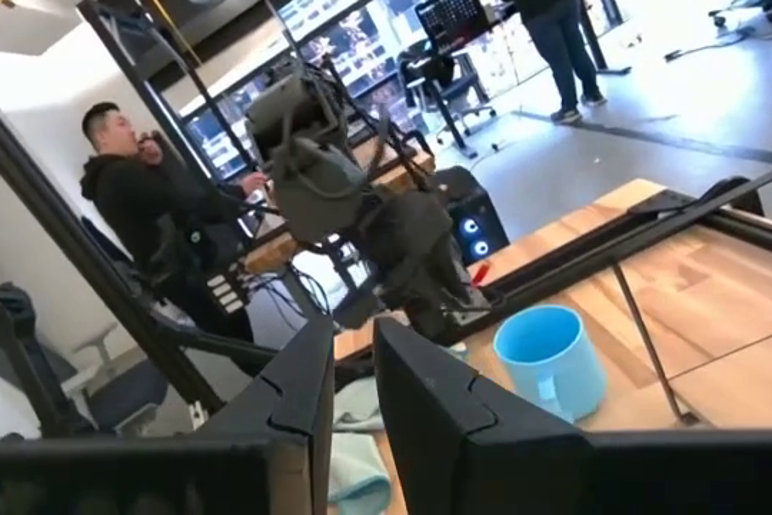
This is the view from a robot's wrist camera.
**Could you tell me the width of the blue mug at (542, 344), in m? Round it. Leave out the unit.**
0.08

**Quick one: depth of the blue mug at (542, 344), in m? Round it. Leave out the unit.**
0.49

